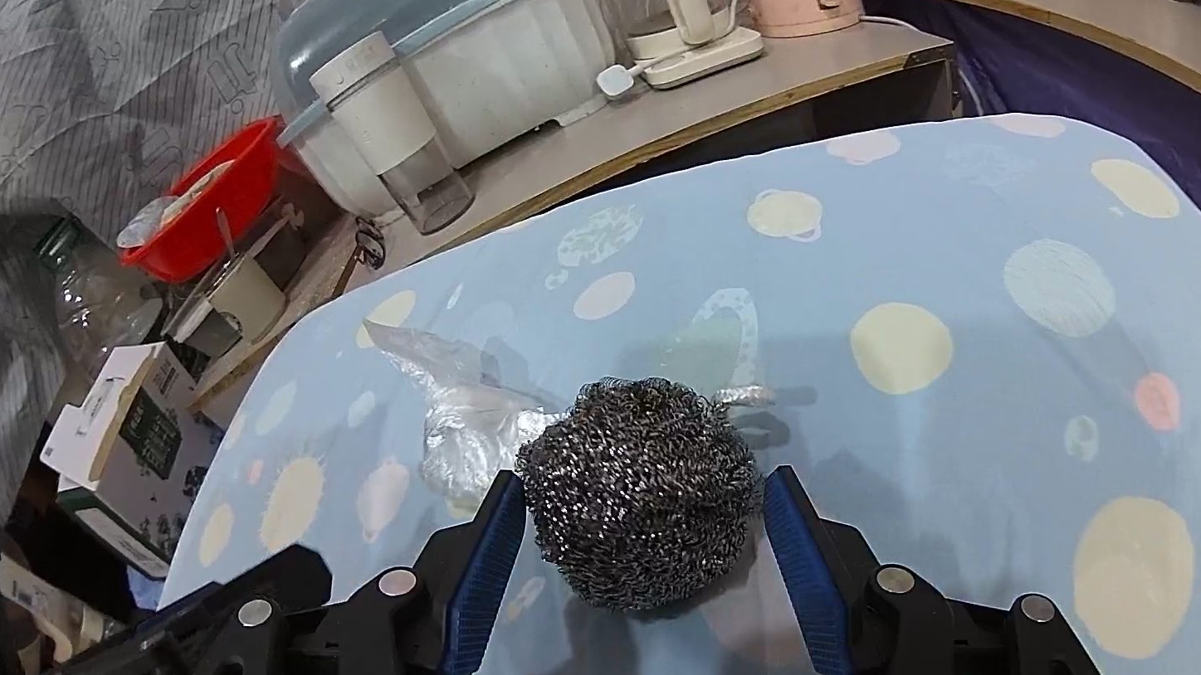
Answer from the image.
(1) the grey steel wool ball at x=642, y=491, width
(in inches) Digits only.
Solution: 2.1
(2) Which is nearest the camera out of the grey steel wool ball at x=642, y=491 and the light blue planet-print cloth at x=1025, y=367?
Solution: grey steel wool ball
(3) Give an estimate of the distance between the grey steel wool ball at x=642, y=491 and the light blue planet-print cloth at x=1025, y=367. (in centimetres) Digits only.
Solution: 12.5
